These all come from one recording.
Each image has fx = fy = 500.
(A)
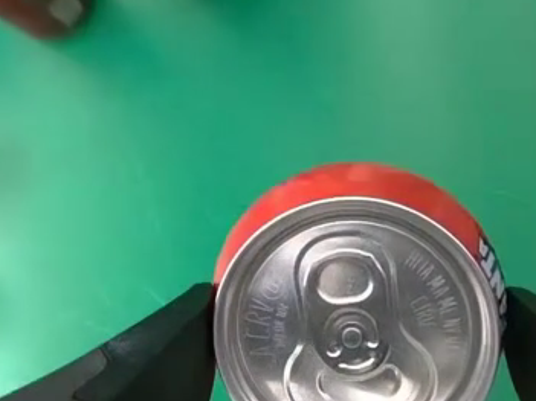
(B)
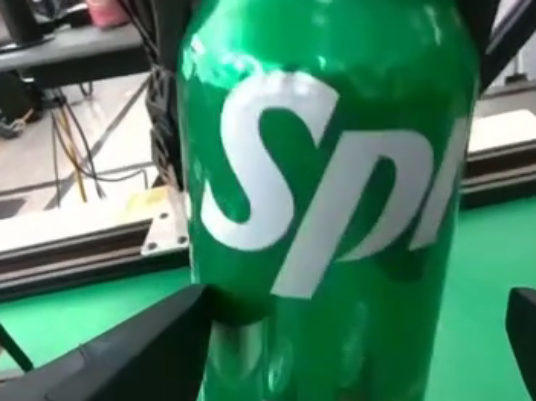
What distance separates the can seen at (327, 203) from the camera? Its depth is about 9 cm.
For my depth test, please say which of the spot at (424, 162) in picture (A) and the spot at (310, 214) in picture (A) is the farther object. I think the spot at (424, 162) in picture (A).
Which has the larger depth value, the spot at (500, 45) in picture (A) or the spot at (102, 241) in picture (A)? The spot at (102, 241) in picture (A).
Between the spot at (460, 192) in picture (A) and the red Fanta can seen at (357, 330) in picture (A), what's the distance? 21 cm or so.
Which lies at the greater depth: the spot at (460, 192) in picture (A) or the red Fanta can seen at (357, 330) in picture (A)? It's the spot at (460, 192) in picture (A).
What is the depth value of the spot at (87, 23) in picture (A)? The depth is 37 cm.
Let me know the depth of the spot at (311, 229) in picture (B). It's 9 cm away.
